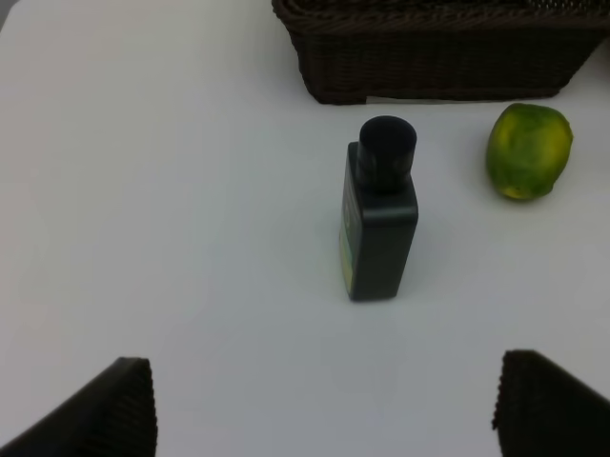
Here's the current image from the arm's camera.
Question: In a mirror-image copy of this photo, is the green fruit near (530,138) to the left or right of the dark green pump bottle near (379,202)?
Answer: Left.

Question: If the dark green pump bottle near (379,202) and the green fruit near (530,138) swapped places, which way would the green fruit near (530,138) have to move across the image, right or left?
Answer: Left.

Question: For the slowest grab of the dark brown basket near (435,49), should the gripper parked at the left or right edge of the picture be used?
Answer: Left.

